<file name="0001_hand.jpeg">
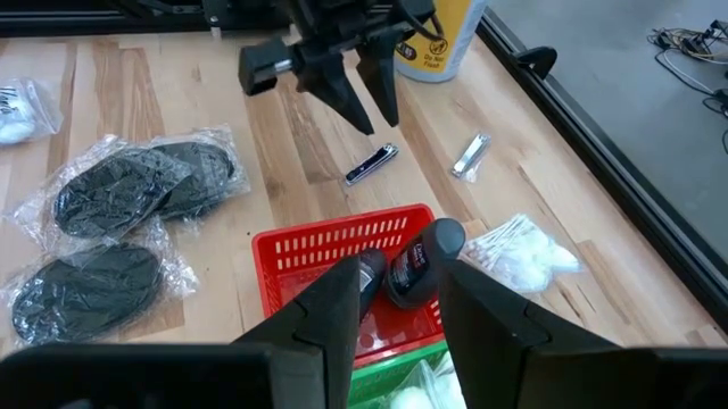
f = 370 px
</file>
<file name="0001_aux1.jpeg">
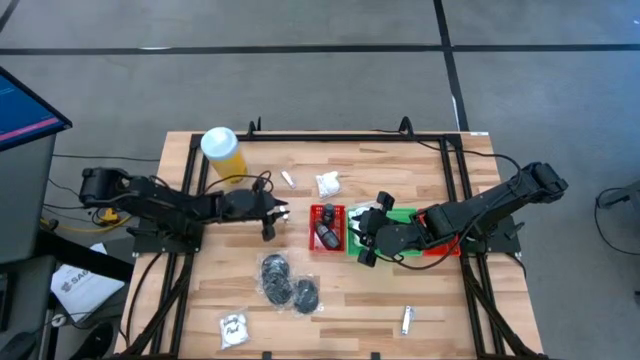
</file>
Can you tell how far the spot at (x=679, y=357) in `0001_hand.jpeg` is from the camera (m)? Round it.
Approximately 0.04 m
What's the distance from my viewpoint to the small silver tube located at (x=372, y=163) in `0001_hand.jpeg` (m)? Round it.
Approximately 0.41 m
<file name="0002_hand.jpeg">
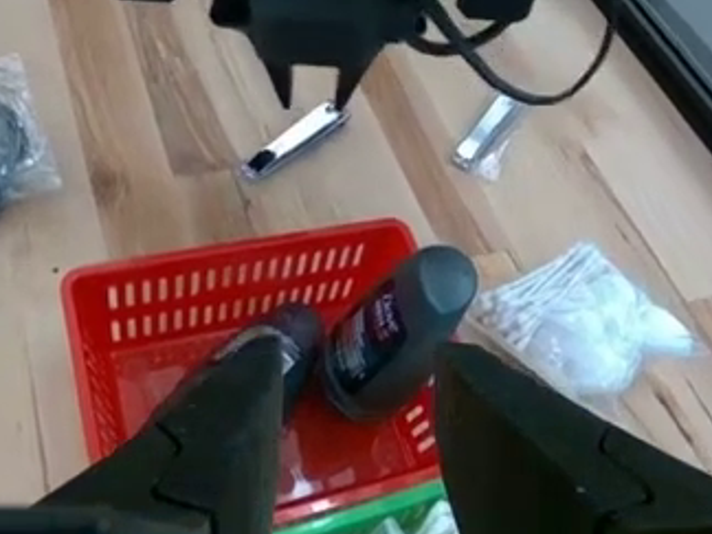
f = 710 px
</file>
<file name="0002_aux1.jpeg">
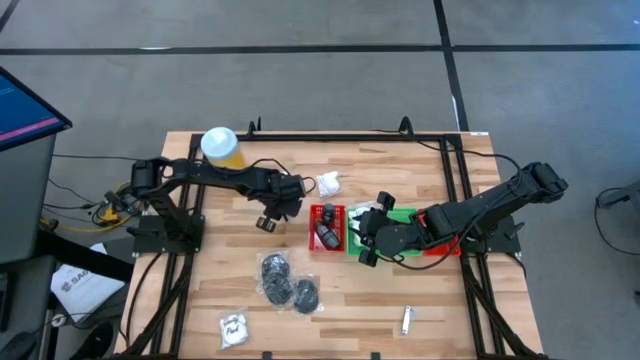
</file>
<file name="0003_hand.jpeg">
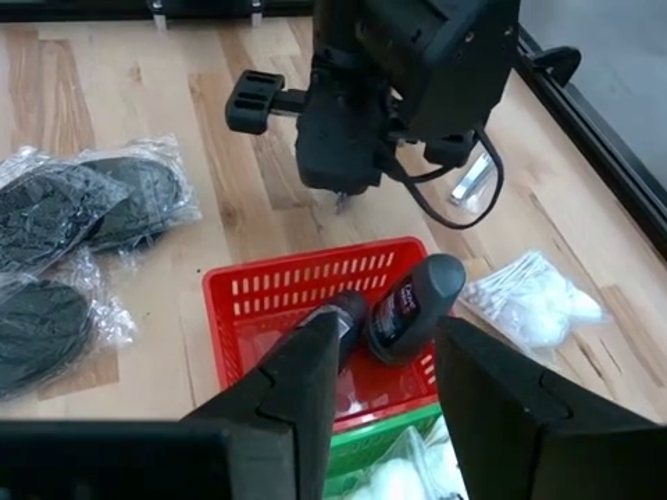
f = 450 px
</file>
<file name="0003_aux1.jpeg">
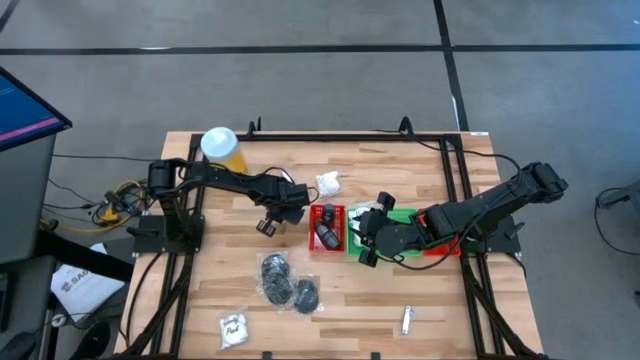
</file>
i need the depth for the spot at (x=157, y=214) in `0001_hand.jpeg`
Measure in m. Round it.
Approximately 0.32 m
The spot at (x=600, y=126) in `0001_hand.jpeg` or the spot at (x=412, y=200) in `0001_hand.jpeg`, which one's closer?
The spot at (x=412, y=200) in `0001_hand.jpeg`
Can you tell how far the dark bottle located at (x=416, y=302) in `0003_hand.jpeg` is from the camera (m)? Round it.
Approximately 0.26 m
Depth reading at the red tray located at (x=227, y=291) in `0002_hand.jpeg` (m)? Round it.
Approximately 0.32 m
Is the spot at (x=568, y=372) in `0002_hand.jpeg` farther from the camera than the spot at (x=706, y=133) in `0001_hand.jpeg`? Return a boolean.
False
